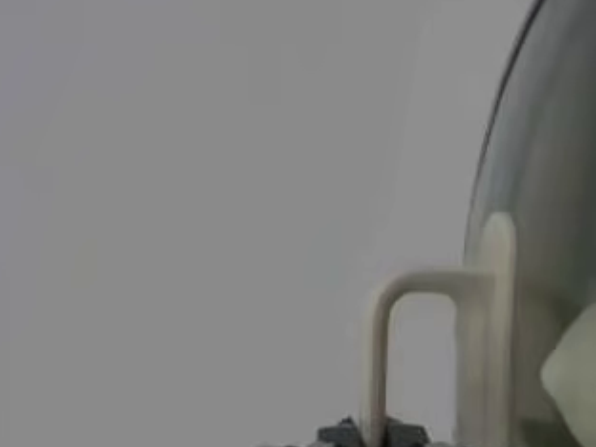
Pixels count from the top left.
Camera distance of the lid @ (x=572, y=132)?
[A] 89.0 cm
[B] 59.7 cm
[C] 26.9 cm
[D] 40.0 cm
C
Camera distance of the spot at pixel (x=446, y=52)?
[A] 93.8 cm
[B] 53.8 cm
B
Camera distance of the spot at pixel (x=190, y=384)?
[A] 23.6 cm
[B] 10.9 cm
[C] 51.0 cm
C
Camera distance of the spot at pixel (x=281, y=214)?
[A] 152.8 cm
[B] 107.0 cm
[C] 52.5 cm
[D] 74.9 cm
C
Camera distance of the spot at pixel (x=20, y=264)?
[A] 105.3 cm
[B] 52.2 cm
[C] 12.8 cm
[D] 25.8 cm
B
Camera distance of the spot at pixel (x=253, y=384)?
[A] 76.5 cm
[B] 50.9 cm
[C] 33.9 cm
B
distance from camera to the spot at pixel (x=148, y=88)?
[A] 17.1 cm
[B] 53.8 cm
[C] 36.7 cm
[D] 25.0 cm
B
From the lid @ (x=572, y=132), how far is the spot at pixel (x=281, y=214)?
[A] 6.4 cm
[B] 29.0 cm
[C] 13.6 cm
B
